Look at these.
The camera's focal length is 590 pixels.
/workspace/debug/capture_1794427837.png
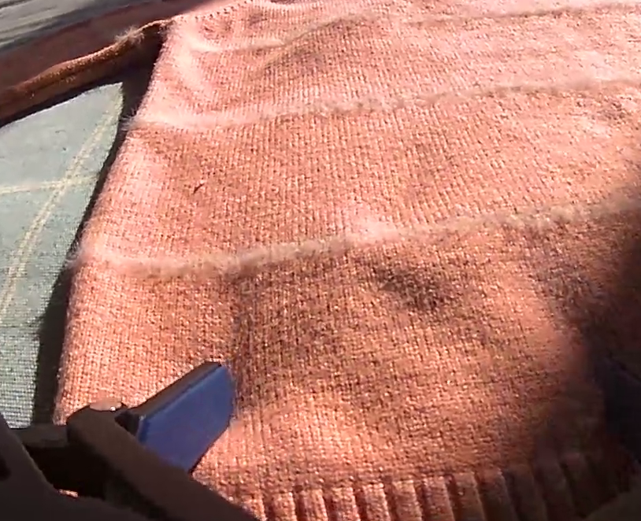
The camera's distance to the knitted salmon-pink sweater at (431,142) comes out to 217mm.
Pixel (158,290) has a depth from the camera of 177mm.
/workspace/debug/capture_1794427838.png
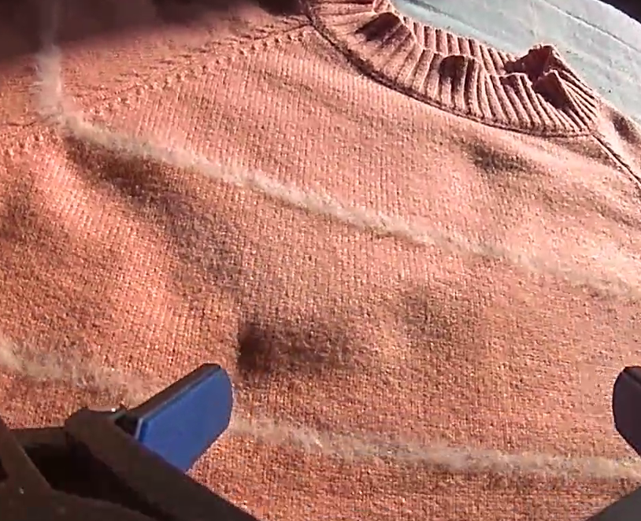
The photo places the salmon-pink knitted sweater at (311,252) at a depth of 205mm.
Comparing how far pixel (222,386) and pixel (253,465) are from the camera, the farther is pixel (253,465).
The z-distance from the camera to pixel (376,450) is 177mm.
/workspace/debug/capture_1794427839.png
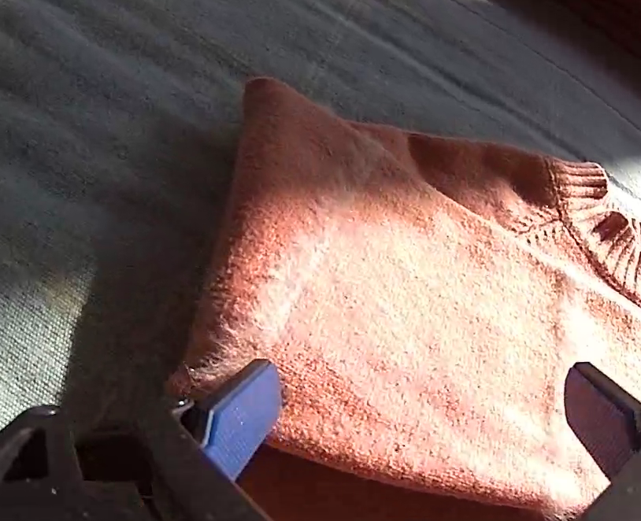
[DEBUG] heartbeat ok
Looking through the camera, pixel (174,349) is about 188mm away.
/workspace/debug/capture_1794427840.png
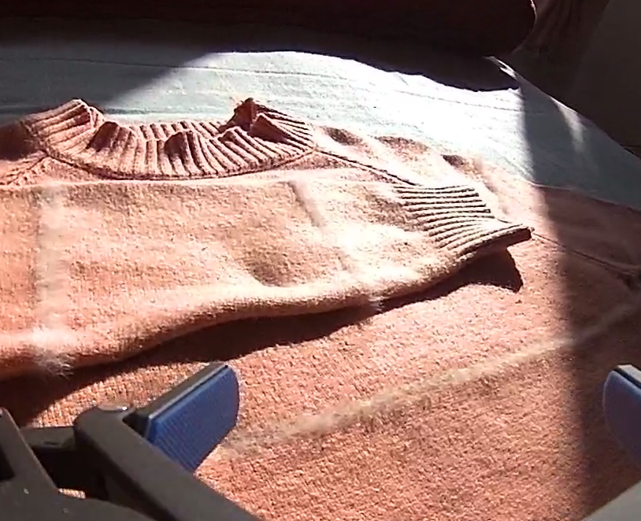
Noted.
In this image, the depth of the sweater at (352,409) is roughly 213mm.
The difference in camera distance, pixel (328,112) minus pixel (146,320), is 281mm.
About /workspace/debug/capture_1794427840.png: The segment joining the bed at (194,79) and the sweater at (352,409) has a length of 360mm.
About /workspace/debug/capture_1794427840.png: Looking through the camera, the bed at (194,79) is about 481mm away.
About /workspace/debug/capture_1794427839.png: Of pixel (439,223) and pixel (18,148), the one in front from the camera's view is pixel (18,148).
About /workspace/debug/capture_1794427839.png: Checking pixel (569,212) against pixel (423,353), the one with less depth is pixel (423,353).
